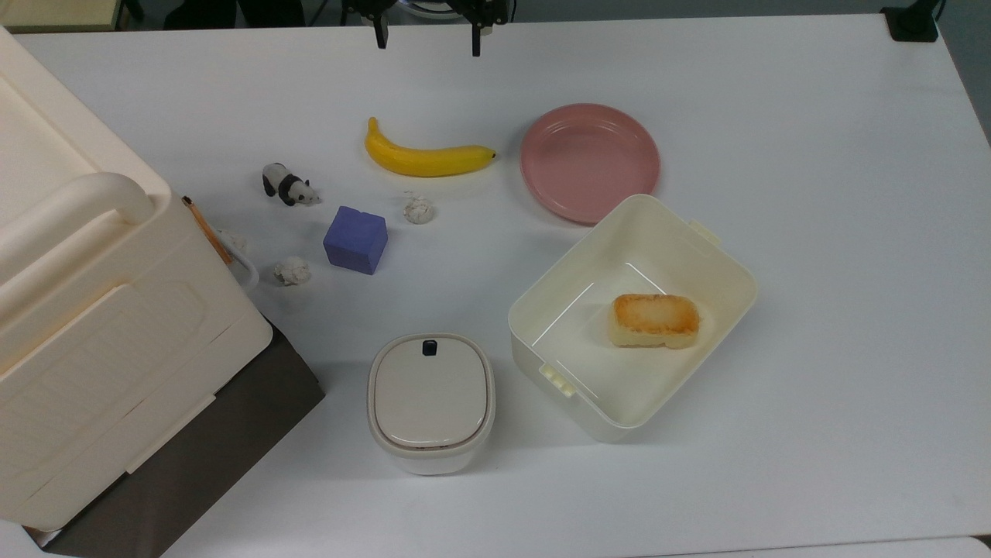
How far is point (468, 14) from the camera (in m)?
0.623
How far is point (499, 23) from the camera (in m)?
0.629
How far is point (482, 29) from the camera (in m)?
0.644
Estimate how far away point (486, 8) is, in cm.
63.1
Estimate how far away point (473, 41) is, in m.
0.653
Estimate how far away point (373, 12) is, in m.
0.632
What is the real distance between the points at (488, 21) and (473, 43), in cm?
2.8
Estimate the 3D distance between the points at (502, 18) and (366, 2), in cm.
12.5
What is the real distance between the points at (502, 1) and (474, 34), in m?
0.049
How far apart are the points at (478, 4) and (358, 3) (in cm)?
11.0
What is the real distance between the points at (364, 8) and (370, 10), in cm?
0.9
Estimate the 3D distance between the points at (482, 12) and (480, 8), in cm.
0.5
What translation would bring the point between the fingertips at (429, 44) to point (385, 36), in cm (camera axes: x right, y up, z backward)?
-4.2, 0.6, 0.4
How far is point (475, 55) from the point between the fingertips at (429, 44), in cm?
4.9
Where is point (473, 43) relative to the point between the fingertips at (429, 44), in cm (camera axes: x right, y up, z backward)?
4.4, -0.6, 2.2
